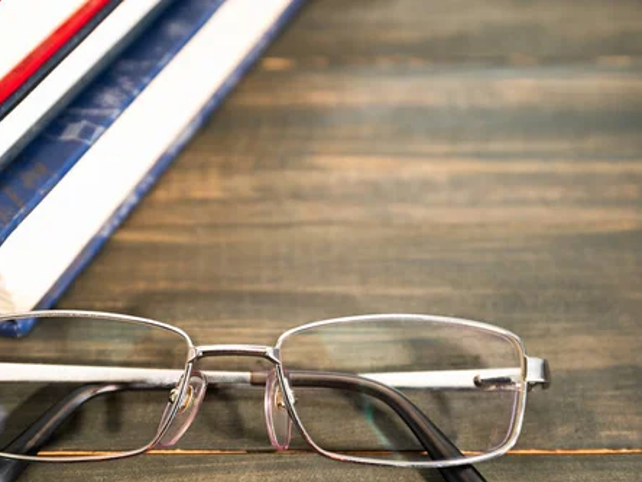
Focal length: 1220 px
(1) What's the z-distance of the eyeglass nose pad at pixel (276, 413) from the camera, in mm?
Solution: approximately 266 mm
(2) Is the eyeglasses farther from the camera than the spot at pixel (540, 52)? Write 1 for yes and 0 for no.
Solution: 0
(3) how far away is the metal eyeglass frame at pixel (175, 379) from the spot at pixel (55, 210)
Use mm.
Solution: approximately 47 mm
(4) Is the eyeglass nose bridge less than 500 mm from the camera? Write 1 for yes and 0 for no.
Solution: 1
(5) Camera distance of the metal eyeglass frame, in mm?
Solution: approximately 273 mm
